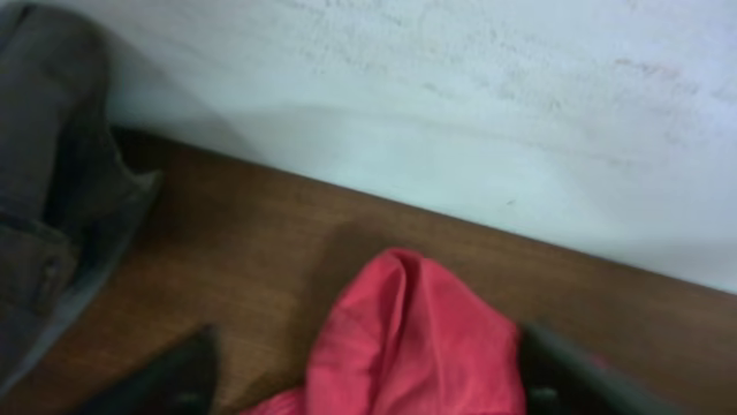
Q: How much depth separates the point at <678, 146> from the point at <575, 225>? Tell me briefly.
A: Approximately 72 mm.
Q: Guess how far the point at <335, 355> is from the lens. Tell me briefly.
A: 188 mm.
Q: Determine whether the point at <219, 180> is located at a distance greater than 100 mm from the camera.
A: yes
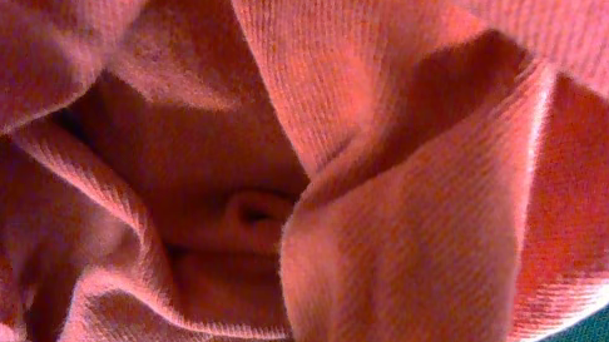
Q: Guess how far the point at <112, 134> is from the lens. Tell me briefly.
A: 102 mm.
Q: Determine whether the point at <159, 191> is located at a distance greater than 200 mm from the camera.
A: no
